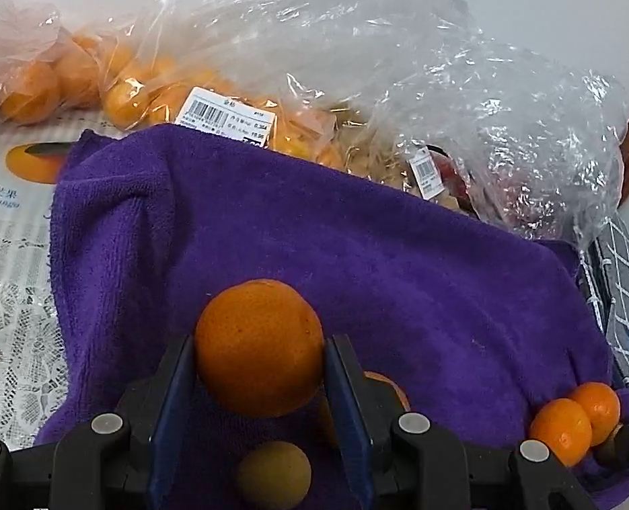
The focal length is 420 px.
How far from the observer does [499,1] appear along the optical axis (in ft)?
1.097

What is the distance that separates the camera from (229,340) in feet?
0.362

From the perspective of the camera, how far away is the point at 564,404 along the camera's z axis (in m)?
0.186

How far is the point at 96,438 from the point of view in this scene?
6.7 centimetres

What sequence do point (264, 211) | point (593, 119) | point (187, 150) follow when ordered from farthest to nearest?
point (593, 119) > point (264, 211) > point (187, 150)

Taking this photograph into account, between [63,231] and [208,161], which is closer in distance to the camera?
[63,231]

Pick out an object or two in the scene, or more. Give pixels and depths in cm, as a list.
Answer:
- small yellow-green fruit (272, 476): 11.1 cm
- round orange mandarin (258, 357): 10.9 cm
- purple terry towel (333, 244): 23.6 cm

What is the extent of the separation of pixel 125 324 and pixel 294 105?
0.201 m

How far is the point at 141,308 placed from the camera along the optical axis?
13.4cm

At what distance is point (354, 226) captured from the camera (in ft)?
0.797

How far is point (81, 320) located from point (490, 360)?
0.712ft

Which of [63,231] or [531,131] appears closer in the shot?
[63,231]

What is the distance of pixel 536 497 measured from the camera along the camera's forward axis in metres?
0.058

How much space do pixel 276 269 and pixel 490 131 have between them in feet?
0.851

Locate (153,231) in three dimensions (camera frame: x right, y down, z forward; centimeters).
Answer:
(-6.4, -0.9, 15.5)

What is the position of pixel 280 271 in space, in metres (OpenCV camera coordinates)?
(-0.017, 0.008, 0.203)

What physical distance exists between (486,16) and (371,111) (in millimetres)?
191

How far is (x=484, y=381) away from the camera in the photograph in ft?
0.696
